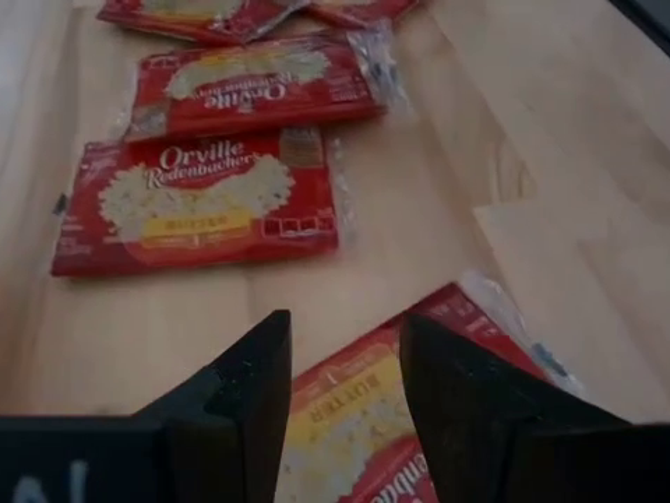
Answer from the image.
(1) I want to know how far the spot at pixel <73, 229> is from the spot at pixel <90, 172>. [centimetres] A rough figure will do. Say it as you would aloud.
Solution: Four centimetres
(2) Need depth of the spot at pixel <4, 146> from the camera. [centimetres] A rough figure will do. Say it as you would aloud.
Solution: Thirty centimetres
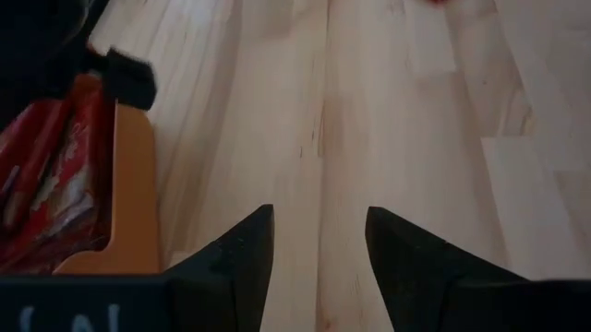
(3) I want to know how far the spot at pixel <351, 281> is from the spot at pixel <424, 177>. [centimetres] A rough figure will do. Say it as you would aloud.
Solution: Ten centimetres
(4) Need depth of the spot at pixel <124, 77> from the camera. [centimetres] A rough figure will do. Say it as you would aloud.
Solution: Nineteen centimetres
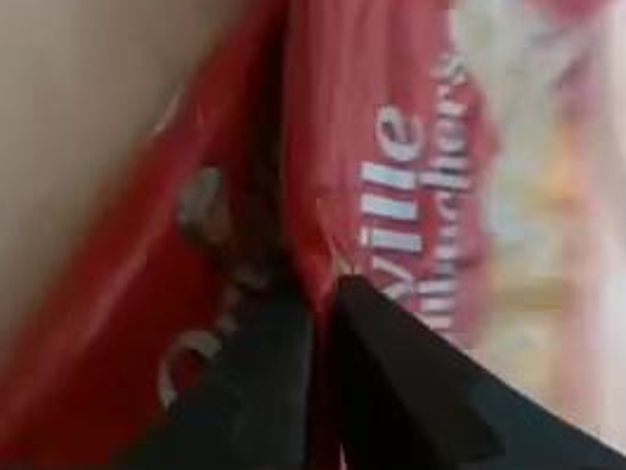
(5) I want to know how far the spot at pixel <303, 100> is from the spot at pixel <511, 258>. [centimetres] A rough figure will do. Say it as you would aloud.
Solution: Nine centimetres
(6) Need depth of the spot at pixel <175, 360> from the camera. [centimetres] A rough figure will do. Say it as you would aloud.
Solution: Eleven centimetres
